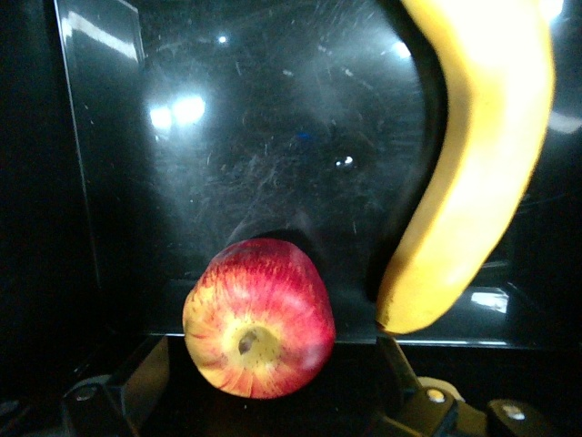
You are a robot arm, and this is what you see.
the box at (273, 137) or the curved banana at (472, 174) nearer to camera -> curved banana
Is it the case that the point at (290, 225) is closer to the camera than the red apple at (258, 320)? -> No.
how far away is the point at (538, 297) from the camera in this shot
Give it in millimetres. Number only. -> 201
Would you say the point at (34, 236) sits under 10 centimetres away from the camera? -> No.
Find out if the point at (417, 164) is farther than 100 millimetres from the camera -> Yes.
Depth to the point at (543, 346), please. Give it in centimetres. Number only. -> 20.8
